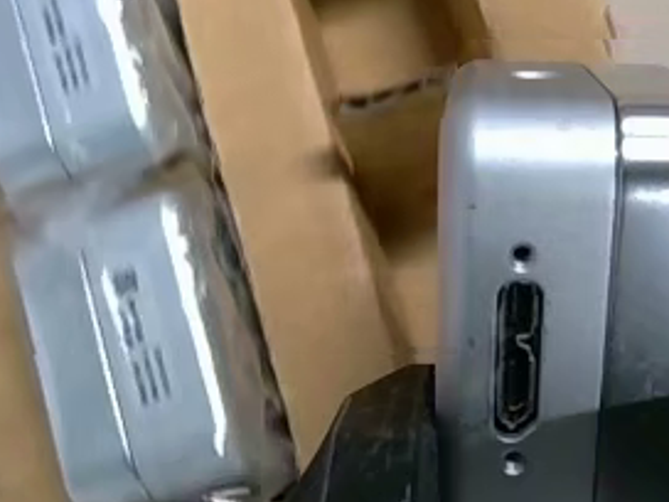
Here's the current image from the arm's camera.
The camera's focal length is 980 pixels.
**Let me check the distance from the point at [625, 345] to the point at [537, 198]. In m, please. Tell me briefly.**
roughly 0.015 meters

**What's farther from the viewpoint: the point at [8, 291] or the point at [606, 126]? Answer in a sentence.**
I think the point at [8, 291].

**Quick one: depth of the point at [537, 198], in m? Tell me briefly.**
Looks like 0.081 meters.

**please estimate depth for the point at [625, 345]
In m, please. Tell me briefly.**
Estimated at 0.082 meters.

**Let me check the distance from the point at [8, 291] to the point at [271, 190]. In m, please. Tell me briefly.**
Just about 0.037 meters.

